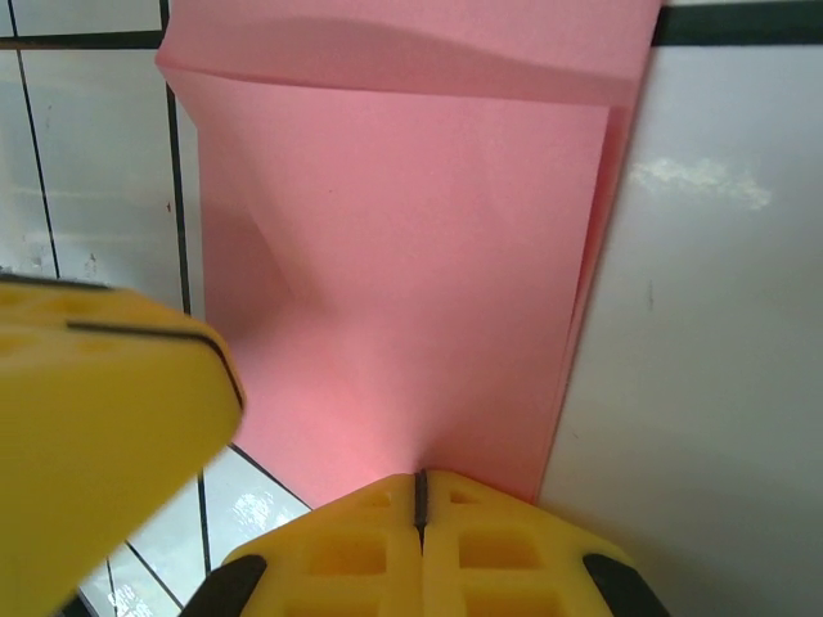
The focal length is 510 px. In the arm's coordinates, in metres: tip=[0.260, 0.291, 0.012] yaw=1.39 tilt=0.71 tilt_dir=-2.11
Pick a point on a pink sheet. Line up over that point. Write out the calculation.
Pink sheet: pixel (409, 160)
Going straight down, the gripper lands at: (431, 494)
Gap right in the picture ~ -0.001 m
Gap up in the picture ~ 0.060 m
Picture right, in the arm's axes = (cos(yaw), sin(yaw)) = (cos(1.39), sin(1.39)) = (0.180, 0.984)
Picture up, in the arm's axes = (-sin(yaw), cos(yaw)) = (-0.984, 0.180)
Move = gap right * picture right + gap up * picture up = -0.001 * (0.180, 0.984) + 0.060 * (-0.984, 0.180) = (-0.059, 0.010) m
New position = tip + move = (0.260, 0.291) + (-0.059, 0.010) = (0.201, 0.301) m
Length of the move = sqrt((-0.059)**2 + 0.010**2) = 0.060 m
Lined up before the move (within 0.02 m)? 0.060 >= 0.02, so no
